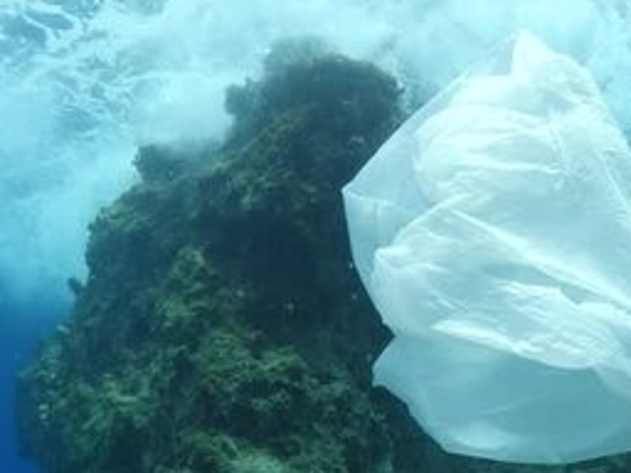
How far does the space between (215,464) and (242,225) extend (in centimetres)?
179

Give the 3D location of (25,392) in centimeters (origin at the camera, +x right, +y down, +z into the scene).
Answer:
(-277, 154, 1069)

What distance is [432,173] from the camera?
171 inches

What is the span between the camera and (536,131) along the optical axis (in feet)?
14.4

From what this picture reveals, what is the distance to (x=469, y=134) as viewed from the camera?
4.39 metres

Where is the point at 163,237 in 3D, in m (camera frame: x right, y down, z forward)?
(-1.04, 0.01, 7.56)

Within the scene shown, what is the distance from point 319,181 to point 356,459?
72.4 inches

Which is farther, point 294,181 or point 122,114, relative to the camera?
point 122,114

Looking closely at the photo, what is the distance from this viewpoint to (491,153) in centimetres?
432

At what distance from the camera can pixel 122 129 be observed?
17430mm

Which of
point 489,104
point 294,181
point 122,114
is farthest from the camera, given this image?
point 122,114

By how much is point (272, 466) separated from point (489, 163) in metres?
1.63

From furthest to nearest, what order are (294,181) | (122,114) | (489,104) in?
(122,114) > (294,181) > (489,104)

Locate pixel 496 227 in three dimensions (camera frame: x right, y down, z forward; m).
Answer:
(0.72, -0.04, 4.10)

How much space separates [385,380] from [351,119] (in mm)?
2623

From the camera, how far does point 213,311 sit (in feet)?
18.4

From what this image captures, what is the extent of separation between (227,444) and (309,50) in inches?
171

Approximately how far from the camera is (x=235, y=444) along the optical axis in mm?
4709

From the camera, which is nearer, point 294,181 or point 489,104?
point 489,104

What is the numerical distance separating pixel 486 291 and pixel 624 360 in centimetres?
60

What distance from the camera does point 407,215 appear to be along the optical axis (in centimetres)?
456

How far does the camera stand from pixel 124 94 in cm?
1621
